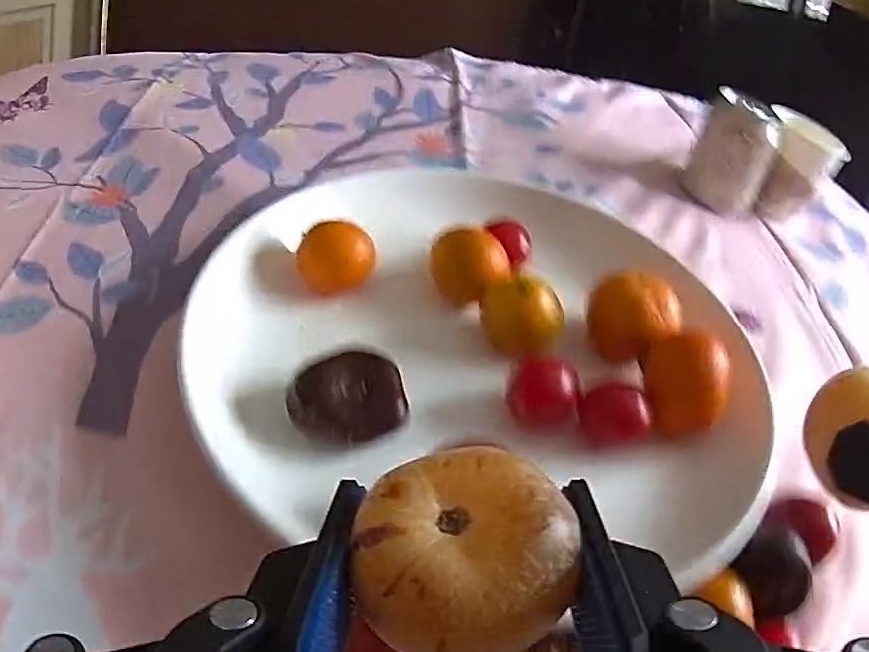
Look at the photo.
[request] Is the white plate at x=230, y=330 closest to the left or right edge of the photo? Return JSON.
[reply] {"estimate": "left"}
[request] Approaching the dark fruit at x=347, y=395 to sweep it apart from the paper cup: come at it from the right or left, in camera terms? Return JSON.
[reply] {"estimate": "right"}
[request] Would the dark fruit at x=347, y=395 need a longer hook than the paper cup to pull it in to the camera? Return JSON.
[reply] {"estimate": "no"}
[request] Would the dark fruit at x=347, y=395 need a longer hook than the paper cup to pull it in to the camera? Return JSON.
[reply] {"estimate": "no"}
[request] If the picture were gradually cropped from its left side, which of the dark fruit at x=347, y=395 or the paper cup would survive longer? Return JSON.
[reply] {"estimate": "the paper cup"}
